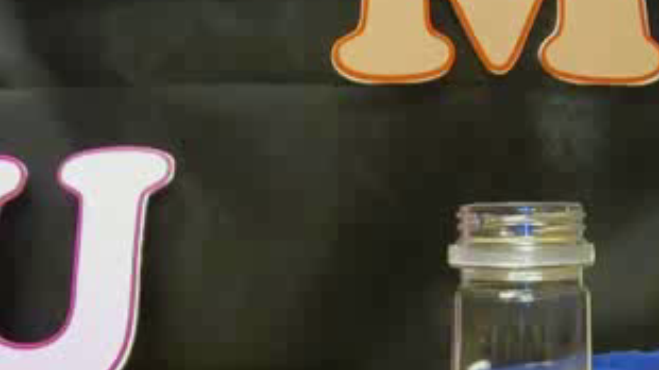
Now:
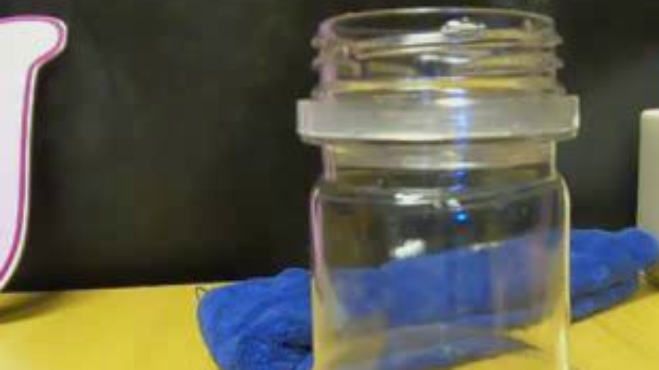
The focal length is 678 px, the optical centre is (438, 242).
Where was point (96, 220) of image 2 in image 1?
[197, 331]
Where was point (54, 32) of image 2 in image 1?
[163, 165]
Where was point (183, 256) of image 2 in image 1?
[275, 368]
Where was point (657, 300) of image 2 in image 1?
out of view
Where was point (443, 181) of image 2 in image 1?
[522, 287]
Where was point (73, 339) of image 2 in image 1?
out of view
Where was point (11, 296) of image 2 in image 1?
out of view
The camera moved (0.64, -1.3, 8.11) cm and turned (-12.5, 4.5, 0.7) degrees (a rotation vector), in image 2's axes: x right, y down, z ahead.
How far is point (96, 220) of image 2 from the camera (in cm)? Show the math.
Match in image 1: (197, 331)
Lens distortion: too large to triangulate
Depth ≈ 52.5 cm
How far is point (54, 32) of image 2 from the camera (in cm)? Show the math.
Match in image 1: (163, 165)
Lens distortion: too large to triangulate
Depth ≈ 46.2 cm
